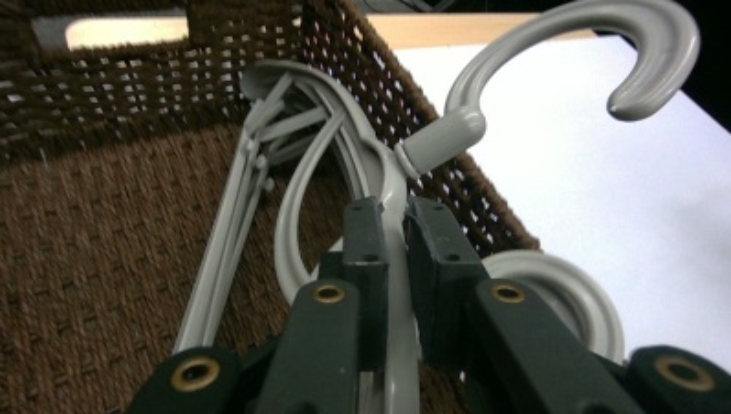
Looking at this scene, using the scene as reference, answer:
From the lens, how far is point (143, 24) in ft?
1.18

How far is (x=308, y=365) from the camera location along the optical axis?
55mm

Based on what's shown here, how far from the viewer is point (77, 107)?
252 millimetres

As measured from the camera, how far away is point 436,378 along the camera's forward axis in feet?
0.82

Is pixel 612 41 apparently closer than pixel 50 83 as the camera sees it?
No

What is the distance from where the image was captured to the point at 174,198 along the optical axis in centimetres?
26.3

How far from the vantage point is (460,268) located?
0.255 ft

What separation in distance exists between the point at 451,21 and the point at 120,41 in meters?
0.44

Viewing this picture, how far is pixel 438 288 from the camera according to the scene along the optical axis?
78mm

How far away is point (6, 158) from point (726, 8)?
1299 mm

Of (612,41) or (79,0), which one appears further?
(612,41)

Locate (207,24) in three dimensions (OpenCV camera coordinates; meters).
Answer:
(-0.103, -0.119, 0.257)

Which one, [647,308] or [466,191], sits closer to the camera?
[466,191]

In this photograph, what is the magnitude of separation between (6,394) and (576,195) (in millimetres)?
456

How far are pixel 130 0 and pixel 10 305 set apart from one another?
0.18 metres

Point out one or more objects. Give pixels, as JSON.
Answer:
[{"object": "grey hanger", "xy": [389, 178]}]

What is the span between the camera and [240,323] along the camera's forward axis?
23.5 cm

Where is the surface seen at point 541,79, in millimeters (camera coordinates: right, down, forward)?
(231, -167, 522)
